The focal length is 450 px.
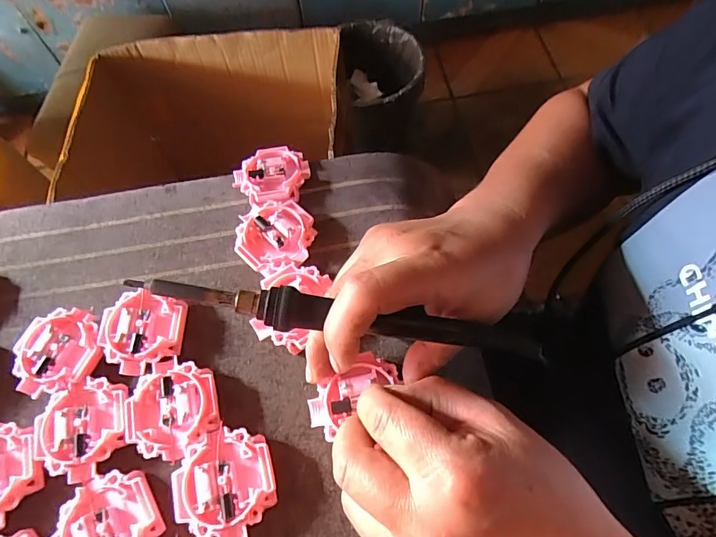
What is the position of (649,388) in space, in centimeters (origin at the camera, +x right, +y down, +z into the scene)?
(16.7, 6.8, 26.8)

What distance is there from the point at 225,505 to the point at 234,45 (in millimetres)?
648

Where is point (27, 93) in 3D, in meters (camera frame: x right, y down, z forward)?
(-0.942, -0.500, 1.217)

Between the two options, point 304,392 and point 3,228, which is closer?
point 304,392

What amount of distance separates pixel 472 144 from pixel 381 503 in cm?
118.4

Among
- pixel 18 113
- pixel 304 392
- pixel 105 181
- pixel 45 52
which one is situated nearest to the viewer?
pixel 304 392

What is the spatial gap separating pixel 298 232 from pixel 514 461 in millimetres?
182

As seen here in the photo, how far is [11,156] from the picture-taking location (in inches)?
38.55

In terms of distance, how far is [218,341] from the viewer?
284mm

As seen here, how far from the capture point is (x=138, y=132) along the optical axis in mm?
807

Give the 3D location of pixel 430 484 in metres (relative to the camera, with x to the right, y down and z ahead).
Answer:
(0.028, 0.085, 0.183)

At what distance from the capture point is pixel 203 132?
0.83 m

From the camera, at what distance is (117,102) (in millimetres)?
746

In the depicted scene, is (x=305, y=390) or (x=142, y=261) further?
(x=142, y=261)

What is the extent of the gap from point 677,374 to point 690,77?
0.17 metres

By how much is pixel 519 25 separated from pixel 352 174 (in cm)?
129.0

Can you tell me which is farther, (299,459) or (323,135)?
(323,135)

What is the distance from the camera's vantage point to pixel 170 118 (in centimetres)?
79.0

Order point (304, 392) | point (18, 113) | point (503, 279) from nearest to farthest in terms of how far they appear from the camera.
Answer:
1. point (503, 279)
2. point (304, 392)
3. point (18, 113)

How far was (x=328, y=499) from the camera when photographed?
0.24 meters

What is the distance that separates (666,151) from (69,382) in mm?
385

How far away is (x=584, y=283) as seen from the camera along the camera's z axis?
317mm

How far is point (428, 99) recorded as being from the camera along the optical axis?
1195 millimetres
